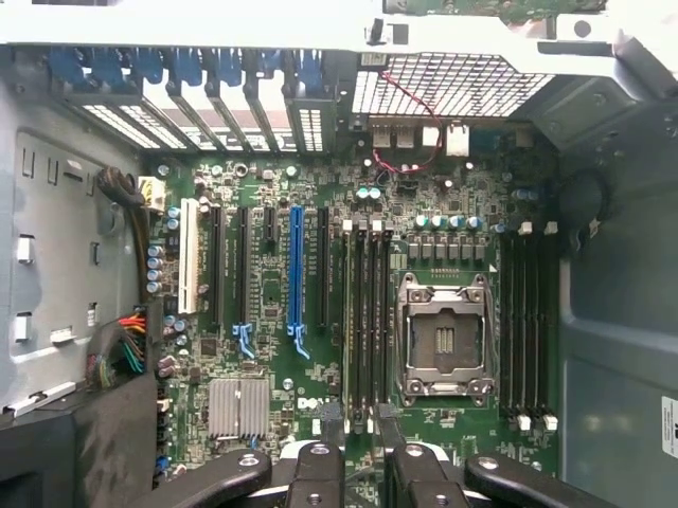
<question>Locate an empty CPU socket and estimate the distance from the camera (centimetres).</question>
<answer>445,342, 32.7 centimeters</answer>
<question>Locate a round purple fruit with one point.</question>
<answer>no round purple fruit visible</answer>
